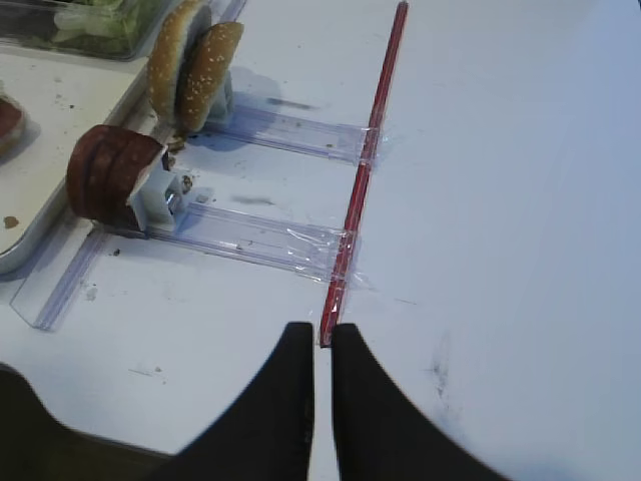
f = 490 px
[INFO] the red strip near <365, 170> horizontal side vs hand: right
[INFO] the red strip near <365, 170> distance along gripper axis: 25 centimeters
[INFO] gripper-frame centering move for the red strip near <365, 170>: 3 centimeters right, 3 centimeters down
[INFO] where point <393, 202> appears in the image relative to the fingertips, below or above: above
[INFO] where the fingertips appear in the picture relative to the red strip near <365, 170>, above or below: below
